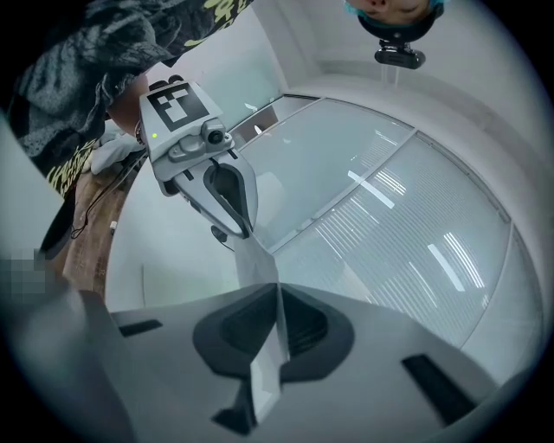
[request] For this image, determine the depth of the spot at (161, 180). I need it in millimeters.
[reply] about 102 mm
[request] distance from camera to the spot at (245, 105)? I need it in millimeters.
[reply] about 1363 mm
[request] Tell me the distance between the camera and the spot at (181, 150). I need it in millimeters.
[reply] about 108 mm
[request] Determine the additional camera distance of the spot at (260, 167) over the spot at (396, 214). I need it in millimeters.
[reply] about 422 mm
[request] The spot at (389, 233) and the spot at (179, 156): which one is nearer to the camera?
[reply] the spot at (179, 156)
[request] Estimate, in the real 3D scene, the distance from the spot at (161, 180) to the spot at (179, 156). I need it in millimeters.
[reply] about 30 mm
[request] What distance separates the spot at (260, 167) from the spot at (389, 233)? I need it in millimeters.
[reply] about 834 mm
